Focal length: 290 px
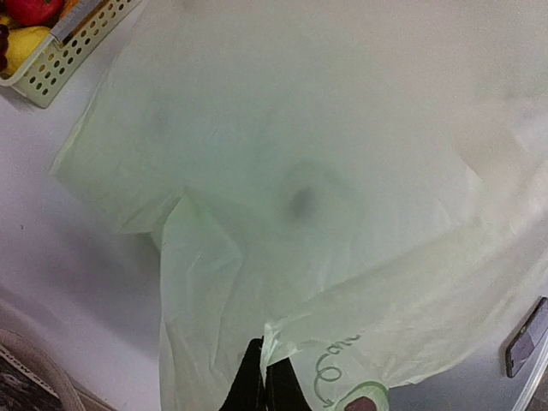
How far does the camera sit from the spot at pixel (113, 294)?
25.4 centimetres
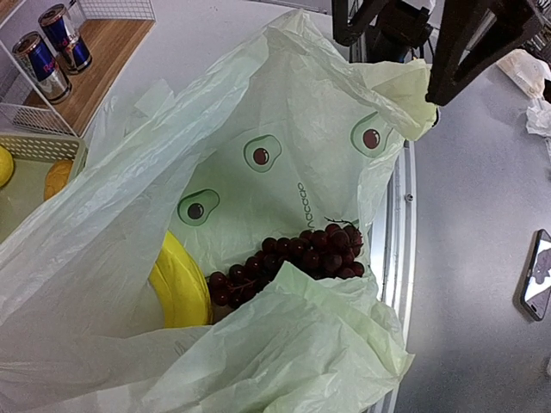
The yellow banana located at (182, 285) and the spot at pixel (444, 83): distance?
29.1 centimetres
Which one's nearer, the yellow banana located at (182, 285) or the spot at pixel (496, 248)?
the yellow banana located at (182, 285)
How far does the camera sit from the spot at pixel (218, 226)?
36.9 centimetres
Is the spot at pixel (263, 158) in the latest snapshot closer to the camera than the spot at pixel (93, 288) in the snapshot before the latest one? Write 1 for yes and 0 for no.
0
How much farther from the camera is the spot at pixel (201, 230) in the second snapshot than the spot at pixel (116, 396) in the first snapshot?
12.5 centimetres
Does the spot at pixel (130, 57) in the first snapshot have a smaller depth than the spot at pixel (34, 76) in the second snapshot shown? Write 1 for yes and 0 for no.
1
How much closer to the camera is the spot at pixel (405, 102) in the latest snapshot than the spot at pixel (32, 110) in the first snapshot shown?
8.6 centimetres
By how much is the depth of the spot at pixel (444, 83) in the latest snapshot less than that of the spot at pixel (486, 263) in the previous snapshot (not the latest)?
19.9 centimetres
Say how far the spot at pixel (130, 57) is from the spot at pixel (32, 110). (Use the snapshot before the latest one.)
13.4 centimetres
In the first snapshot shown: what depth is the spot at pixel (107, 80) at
27.3 centimetres
